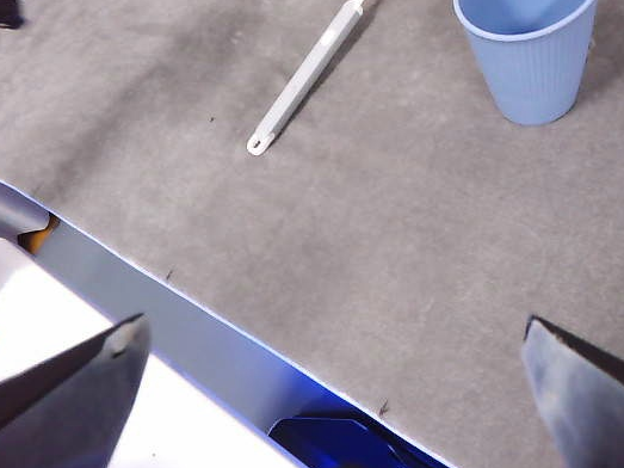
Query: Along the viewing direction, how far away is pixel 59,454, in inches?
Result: 3.8 in
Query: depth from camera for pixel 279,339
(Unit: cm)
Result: 39.4 cm
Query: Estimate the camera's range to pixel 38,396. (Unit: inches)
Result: 3.6 in
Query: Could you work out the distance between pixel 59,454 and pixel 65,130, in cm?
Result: 57.7 cm
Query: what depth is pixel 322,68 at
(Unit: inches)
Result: 19.0 in
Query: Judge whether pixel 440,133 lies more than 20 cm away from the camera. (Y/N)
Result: Y
